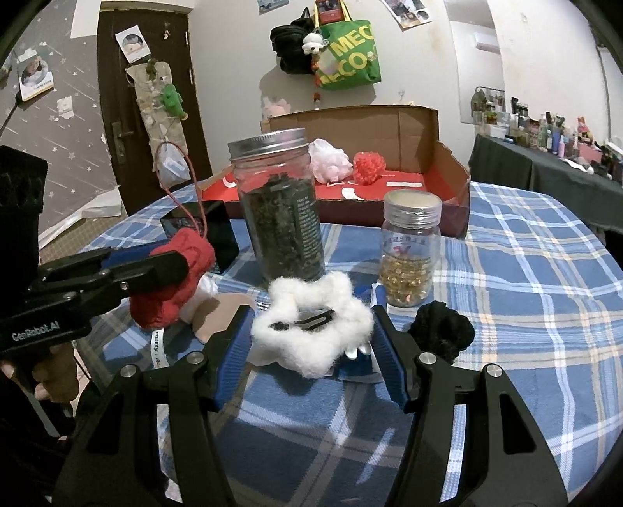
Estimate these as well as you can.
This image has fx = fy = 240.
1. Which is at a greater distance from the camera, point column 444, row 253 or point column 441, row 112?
point column 441, row 112
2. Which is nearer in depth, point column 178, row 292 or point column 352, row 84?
point column 178, row 292
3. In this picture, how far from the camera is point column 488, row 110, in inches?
34.3 inches
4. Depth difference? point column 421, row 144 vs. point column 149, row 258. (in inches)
11.8 inches
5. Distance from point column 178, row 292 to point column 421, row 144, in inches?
18.5 inches
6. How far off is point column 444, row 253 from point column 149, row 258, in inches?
9.5 inches
